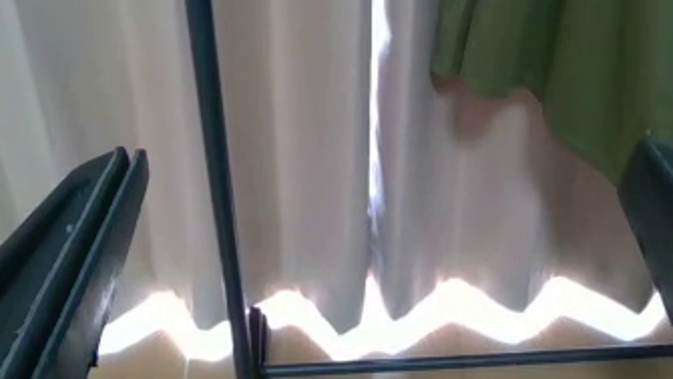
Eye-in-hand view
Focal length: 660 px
<question>Depth estimate for the spot at pixel (x=282, y=239), please. I need it in metres.</question>
<answer>About 0.997 m</answer>
<question>I'd like to know how much farther the spot at pixel (x=549, y=331) is than the spot at pixel (x=621, y=5) from where the camera is. I need it in metres.</question>
<answer>About 0.442 m</answer>
<question>please estimate depth for the spot at pixel (x=195, y=237)
I need it in metres.</question>
<answer>About 0.947 m</answer>
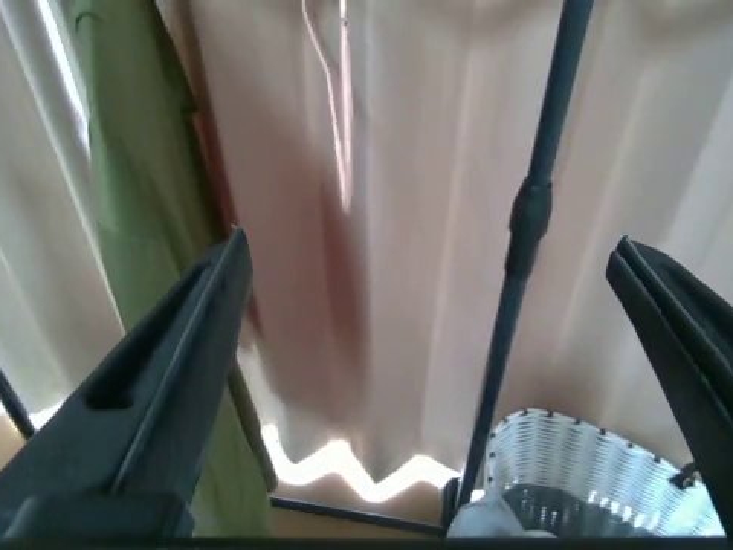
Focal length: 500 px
<question>Depth estimate for the spot at pixel (x=610, y=347), please. I need it in metres.</question>
<answer>About 0.824 m</answer>
<question>I'd like to know how much farther the spot at pixel (x=458, y=376) is than the spot at pixel (x=474, y=38) from where the camera is. I need it in metres.</question>
<answer>About 0.362 m</answer>
<question>please estimate depth for the spot at pixel (x=280, y=213)
I need it in metres.</question>
<answer>About 0.711 m</answer>
